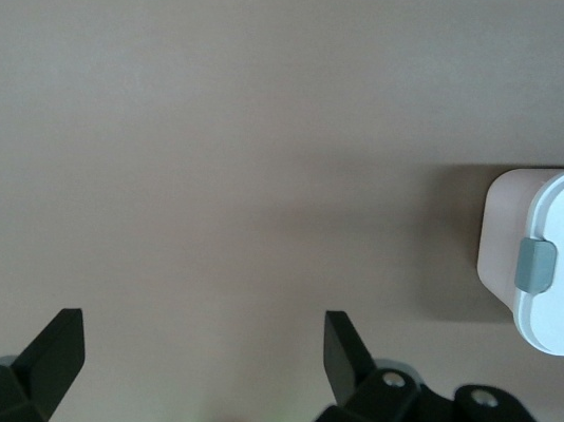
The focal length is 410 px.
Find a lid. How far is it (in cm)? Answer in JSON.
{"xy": [539, 279], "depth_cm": 47.7}
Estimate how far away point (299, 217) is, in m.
0.631
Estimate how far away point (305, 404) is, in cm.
68.6
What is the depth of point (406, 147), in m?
0.610
